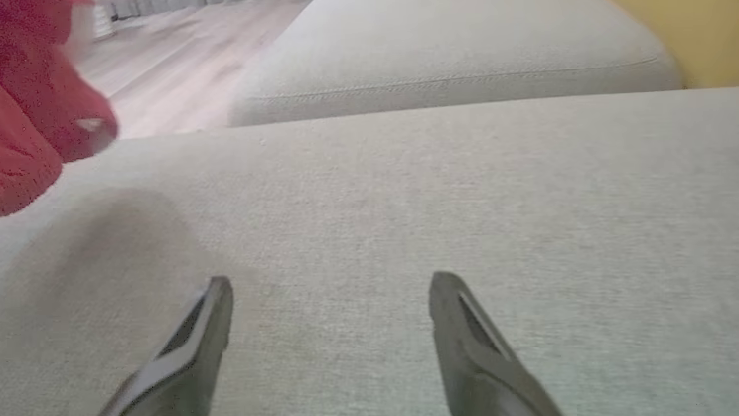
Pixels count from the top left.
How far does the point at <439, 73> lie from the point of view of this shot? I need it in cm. 59.8 cm
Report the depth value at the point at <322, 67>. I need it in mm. 643 mm
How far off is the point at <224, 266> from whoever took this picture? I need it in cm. 23.4 cm
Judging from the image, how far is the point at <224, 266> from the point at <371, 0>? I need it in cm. 76.0 cm
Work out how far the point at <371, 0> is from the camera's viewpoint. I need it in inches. 34.8 in
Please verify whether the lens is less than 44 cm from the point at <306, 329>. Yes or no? yes
